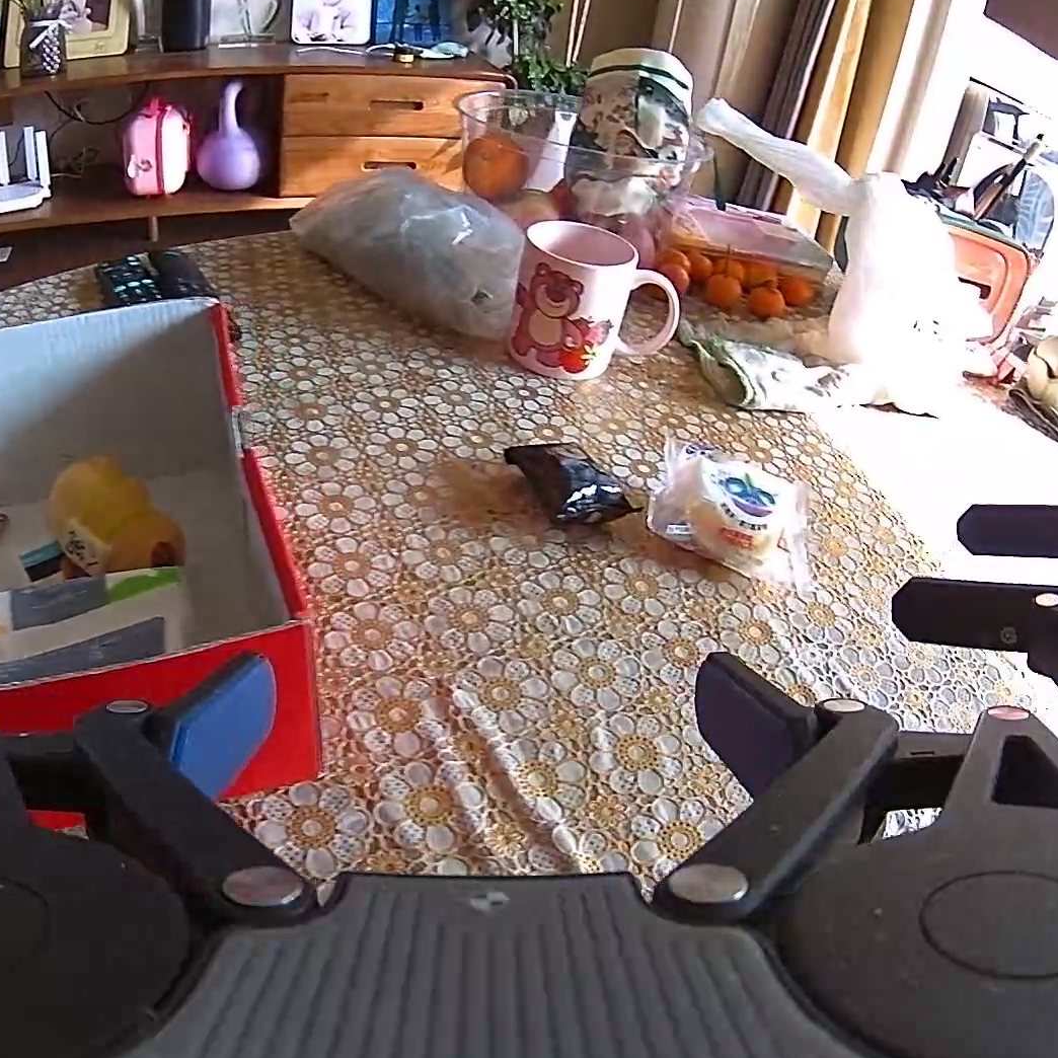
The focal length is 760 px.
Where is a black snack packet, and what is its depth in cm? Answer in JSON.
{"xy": [572, 490], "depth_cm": 41.1}
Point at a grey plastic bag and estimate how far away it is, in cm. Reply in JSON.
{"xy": [414, 257], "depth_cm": 55.4}
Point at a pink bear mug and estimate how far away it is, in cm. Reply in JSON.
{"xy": [577, 303], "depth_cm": 50.8}
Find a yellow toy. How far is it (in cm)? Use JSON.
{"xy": [110, 511], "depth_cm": 30.9}
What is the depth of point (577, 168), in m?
0.60
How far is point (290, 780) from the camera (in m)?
0.28
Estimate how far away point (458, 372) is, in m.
0.54
